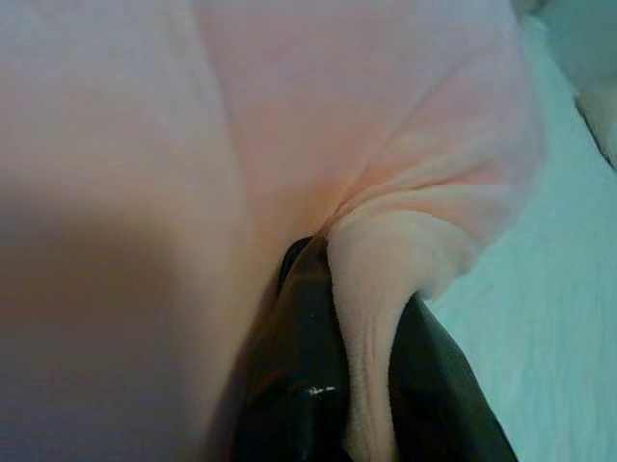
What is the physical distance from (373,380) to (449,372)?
0.01 m

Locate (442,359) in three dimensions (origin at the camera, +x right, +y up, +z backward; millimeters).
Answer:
(20, -19, -58)

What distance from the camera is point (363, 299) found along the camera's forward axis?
0.06 m

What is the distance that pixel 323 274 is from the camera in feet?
0.23

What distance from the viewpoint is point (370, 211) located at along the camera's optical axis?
0.09m

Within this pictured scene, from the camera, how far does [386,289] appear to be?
64 millimetres

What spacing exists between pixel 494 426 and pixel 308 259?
40mm

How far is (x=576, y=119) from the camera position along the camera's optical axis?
84.6 cm

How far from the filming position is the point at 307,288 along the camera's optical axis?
68mm

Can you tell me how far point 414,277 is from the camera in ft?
0.22

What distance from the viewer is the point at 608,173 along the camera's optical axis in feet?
2.72

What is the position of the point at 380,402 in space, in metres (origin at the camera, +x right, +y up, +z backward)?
(0.011, -0.025, -0.057)

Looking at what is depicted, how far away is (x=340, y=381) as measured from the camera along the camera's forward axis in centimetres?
5.6

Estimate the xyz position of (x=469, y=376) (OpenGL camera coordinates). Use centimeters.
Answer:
(2.4, -2.2, -5.9)
